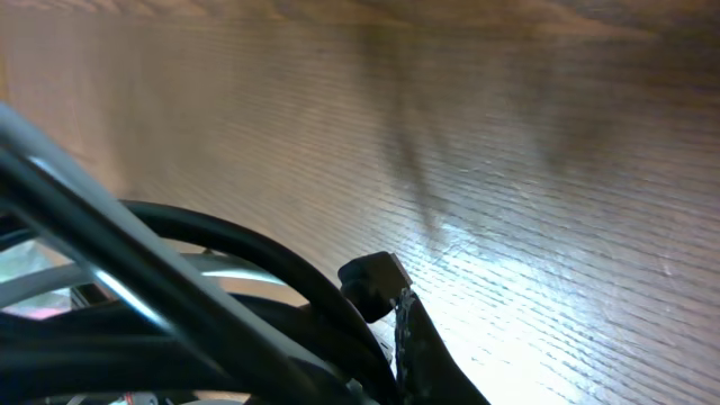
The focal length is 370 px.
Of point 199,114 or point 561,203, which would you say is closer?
point 561,203

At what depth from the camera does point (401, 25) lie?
0.189m

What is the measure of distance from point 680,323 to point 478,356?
8.6 centimetres

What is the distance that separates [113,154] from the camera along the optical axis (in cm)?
43.6

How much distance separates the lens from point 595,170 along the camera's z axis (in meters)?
0.148

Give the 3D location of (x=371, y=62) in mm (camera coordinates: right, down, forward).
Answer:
(8, -77, 203)

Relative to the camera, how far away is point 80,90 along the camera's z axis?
46.9cm

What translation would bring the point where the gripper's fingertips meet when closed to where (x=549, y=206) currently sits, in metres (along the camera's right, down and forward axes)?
(0.085, -0.032, 0.065)

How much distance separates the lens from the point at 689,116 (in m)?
0.128

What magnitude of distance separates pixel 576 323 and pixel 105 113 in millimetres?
508

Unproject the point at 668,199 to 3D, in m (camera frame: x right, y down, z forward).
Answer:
(0.117, 0.000, 0.135)

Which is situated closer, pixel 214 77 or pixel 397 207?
pixel 397 207

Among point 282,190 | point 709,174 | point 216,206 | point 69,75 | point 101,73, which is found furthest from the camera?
point 69,75

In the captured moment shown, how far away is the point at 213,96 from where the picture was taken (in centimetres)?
29.7

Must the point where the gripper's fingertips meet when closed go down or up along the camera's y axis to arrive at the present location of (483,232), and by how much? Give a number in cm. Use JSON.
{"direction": "up", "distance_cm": 1.9}

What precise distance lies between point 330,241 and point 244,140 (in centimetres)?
10.7

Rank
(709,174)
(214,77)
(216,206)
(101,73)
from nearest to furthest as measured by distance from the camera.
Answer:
(709,174) → (214,77) → (216,206) → (101,73)

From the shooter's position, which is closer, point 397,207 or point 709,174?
point 709,174

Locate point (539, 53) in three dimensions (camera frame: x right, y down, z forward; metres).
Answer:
(0.077, -0.062, 0.153)

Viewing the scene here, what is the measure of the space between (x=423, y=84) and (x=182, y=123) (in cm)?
24.0

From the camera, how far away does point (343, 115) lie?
22.0 cm

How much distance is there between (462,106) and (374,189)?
0.068m

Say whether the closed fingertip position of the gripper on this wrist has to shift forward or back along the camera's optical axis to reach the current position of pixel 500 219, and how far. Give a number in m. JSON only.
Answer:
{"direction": "forward", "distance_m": 0.078}

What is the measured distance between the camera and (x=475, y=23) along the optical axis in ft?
0.549

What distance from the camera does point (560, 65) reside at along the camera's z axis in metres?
0.150

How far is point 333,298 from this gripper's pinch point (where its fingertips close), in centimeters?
1.8

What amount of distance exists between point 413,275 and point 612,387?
3.96 inches
